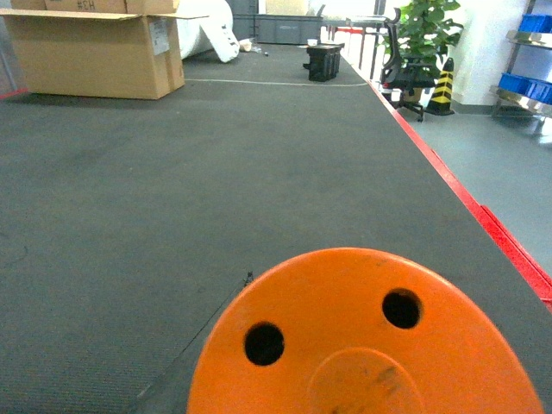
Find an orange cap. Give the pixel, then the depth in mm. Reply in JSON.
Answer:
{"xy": [362, 346], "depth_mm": 79}

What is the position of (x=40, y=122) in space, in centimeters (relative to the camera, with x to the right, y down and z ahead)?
(-65.1, -25.3, 93.1)

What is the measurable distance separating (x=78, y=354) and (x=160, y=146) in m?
0.565

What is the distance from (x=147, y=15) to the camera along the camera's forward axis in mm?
1029

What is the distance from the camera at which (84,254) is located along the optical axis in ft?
1.482

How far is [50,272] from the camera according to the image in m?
0.420

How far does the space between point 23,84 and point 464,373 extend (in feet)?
5.345

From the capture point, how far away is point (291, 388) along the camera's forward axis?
77 mm

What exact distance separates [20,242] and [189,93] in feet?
3.035

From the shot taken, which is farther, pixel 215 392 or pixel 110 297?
pixel 110 297

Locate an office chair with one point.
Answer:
(405, 73)

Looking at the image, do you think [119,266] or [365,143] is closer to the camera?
[119,266]

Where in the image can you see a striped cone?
[442, 85]

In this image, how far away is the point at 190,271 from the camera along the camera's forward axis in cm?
43.1

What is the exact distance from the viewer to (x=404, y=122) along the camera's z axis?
1.015 m

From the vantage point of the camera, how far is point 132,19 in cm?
102.3

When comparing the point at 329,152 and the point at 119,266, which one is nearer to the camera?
the point at 119,266

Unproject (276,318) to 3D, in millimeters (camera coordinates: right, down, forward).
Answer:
(-1, 25, 83)

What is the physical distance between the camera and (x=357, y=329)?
8.0 centimetres

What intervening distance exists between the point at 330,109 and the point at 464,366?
110.7 centimetres
